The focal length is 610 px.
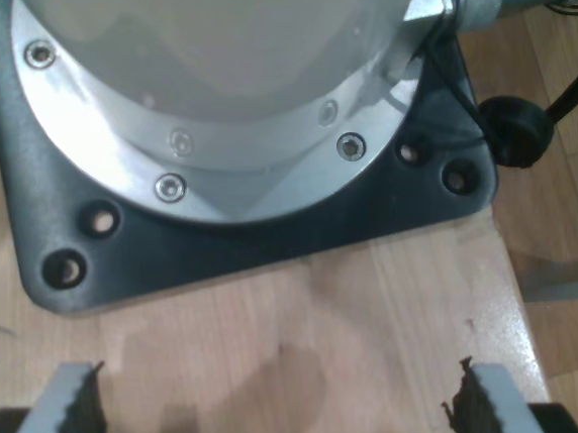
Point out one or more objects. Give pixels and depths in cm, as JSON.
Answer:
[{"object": "dark bolted plate", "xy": [263, 233], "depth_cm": 18.8}]

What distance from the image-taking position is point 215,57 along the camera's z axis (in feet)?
0.36

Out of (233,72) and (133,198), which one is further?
(133,198)

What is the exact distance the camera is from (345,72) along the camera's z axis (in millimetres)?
141

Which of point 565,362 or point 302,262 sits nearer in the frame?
point 302,262

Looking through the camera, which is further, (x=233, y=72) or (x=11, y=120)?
(x=11, y=120)

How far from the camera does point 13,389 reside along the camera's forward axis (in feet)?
0.59

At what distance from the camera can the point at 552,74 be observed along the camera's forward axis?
1.06 meters

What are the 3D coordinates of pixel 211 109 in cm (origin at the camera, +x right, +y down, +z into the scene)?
(-1.6, -2.3, 13.0)

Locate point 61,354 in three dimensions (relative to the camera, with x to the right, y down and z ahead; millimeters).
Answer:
(-66, 40, 181)

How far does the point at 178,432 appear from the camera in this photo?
0.18m

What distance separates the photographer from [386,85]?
188 mm

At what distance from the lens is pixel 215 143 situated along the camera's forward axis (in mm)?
166

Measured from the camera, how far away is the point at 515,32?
106.1 cm

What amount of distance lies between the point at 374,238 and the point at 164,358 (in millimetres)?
73

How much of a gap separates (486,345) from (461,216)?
0.04m

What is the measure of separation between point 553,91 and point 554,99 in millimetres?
15

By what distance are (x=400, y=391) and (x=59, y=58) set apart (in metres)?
0.14
